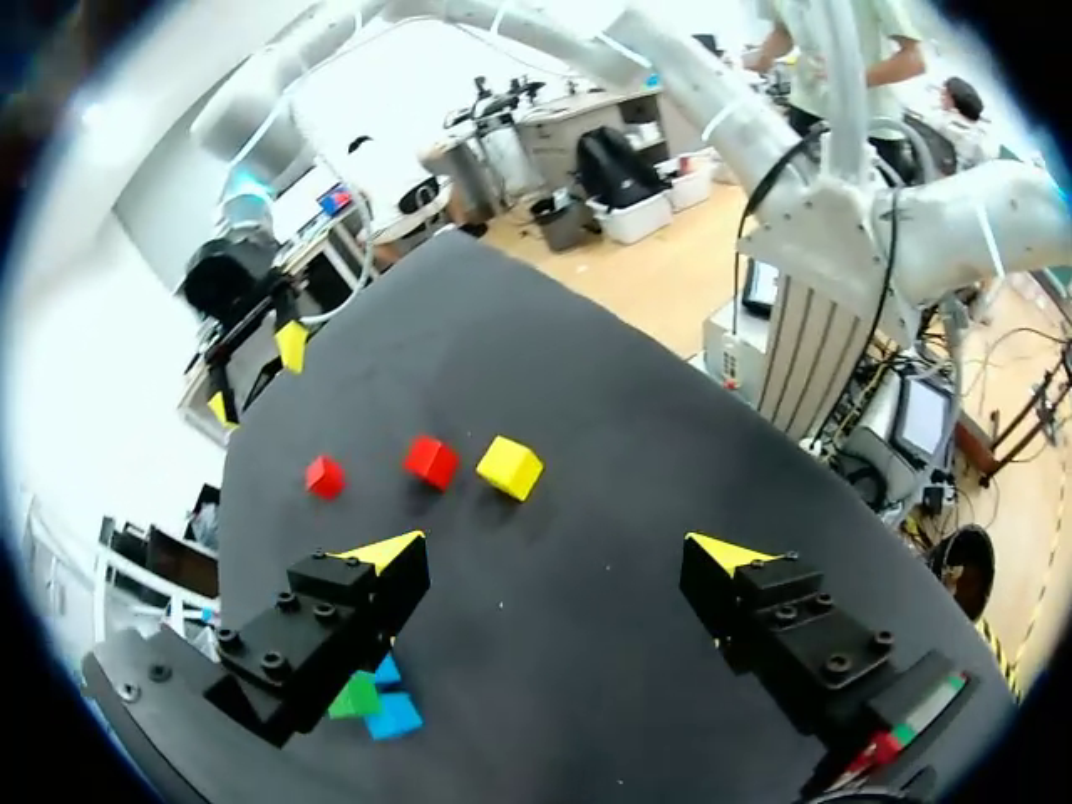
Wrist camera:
Width across the yellow cube at pixel 511,468, please. No need to be exact. Tell me briefly.

The yellow cube at pixel 511,468 is roughly 4 cm across.

What's the depth to the red cube at pixel 432,461? No need to be exact. Tell me briefly.

The distance between the lens and the red cube at pixel 432,461 is 27 cm.

Compute the depth of the yellow cube at pixel 511,468 in camera coordinates. No need to be exact. Tell me briefly.

The camera sees the yellow cube at pixel 511,468 at a depth of 24 cm.

